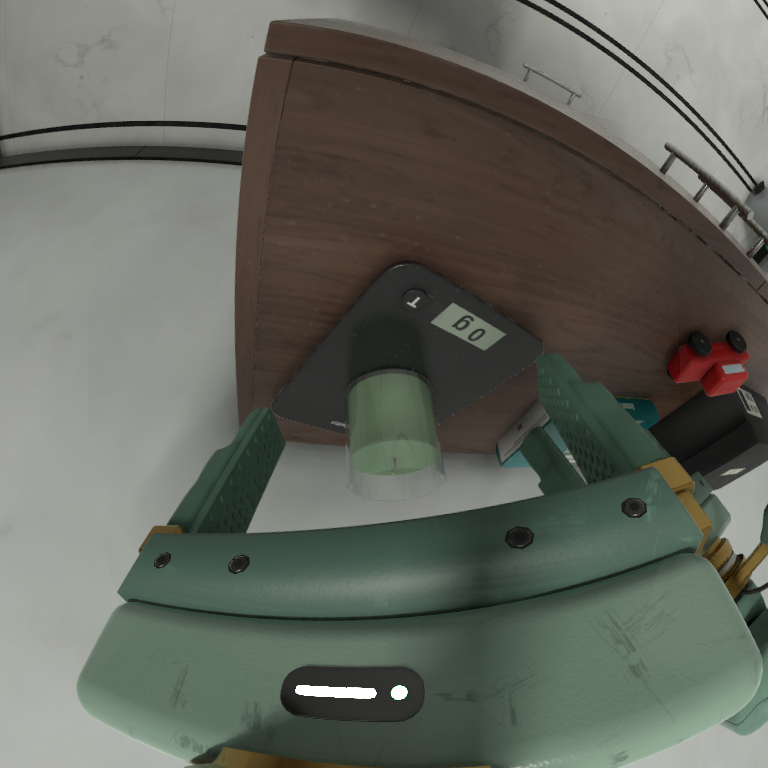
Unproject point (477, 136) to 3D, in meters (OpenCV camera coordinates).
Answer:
(0.051, -0.135, 0.171)

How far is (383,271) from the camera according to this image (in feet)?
0.759

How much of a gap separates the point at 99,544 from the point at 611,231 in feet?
1.891

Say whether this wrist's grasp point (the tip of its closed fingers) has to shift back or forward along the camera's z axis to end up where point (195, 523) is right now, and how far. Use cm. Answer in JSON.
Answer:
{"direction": "back", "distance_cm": 5.7}

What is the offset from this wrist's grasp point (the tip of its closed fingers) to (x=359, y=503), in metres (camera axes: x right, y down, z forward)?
(-0.038, 0.140, 0.298)

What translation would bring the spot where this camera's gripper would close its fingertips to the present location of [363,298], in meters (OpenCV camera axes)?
(-0.021, -0.065, 0.094)

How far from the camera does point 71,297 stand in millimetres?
474

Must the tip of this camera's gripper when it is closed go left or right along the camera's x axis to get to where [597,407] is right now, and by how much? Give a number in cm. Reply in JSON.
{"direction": "right", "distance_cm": 5.5}

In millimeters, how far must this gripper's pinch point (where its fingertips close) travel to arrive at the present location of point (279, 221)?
142

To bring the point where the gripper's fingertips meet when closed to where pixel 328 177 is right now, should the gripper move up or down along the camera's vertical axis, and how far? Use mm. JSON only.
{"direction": "up", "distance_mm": 124}

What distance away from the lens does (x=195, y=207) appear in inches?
27.12

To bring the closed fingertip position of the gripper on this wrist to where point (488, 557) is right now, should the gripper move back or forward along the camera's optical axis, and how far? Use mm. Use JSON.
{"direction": "back", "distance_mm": 100}

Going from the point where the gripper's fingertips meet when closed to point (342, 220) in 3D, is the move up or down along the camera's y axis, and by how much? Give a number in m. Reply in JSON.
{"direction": "up", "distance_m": 0.108}

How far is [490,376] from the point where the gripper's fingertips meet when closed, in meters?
0.202

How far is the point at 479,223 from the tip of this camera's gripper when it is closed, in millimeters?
140

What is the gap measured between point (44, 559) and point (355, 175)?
0.502 meters

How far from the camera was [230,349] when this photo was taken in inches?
20.46

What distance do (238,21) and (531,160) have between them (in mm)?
948

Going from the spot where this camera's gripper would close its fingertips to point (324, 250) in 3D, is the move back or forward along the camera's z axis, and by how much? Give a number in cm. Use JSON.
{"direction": "forward", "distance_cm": 8.0}

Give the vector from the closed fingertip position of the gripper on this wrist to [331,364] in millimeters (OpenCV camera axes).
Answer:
(-50, -24, 151)
